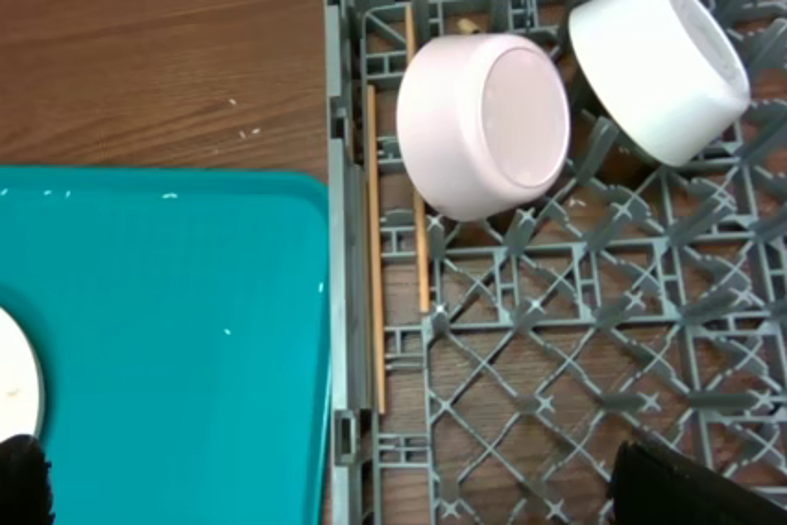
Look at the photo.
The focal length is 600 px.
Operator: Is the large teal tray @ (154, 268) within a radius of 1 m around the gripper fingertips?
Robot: yes
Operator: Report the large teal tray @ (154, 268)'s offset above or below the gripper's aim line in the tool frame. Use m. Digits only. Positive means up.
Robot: -0.140
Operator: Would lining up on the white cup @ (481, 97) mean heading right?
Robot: yes
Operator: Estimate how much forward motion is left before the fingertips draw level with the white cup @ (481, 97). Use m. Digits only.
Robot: 0.261
